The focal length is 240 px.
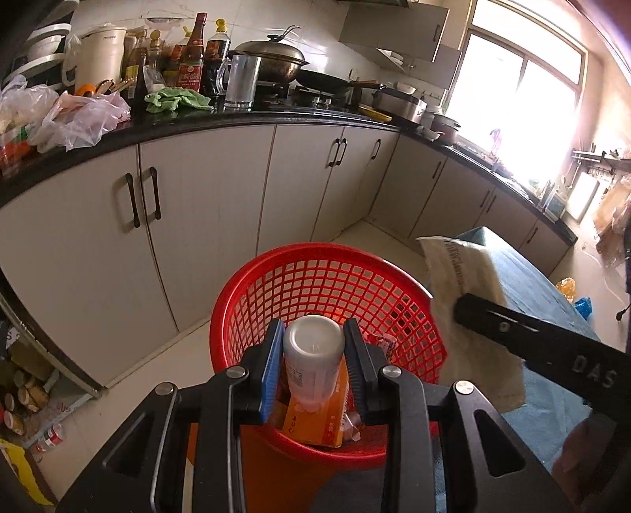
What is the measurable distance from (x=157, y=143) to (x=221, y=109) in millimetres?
193

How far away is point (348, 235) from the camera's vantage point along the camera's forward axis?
1614mm

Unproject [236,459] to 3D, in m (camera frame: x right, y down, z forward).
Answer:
(-0.020, 0.051, 0.045)

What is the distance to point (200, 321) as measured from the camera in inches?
33.69

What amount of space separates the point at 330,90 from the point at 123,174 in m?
1.037

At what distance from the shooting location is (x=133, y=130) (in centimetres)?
31.2

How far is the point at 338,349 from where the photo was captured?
10.5 cm

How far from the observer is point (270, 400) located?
0.074 meters

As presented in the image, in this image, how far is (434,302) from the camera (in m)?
0.138

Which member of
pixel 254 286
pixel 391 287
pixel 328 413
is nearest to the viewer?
pixel 328 413

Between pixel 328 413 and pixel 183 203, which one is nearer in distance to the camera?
pixel 328 413

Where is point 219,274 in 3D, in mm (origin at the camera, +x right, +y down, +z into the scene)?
(-331, 44, 807)

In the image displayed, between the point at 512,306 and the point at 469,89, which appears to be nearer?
the point at 512,306

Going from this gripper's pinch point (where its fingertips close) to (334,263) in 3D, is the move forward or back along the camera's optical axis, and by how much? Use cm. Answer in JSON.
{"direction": "forward", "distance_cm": 13.5}

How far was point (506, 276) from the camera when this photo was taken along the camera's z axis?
331 mm

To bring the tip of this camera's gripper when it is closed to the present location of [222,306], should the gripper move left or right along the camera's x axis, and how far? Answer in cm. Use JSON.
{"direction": "left", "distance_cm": 6.6}

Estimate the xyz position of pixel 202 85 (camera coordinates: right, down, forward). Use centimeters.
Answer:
(-32.9, -52.1, 51.5)

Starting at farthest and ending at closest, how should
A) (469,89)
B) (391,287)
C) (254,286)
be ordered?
(469,89) → (391,287) → (254,286)

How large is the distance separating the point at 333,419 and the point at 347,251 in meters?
0.165

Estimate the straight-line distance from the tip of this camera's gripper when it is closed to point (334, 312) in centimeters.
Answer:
14.8

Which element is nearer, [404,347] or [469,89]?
[404,347]

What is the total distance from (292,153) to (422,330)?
2.297 ft

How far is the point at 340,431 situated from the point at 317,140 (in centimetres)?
86.7

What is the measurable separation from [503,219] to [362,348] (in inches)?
65.26

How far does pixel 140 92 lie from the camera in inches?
15.68

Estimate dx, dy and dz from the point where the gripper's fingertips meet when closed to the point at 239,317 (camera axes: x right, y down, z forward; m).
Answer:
(-0.063, 0.013, 0.067)

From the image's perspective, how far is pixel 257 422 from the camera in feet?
0.216
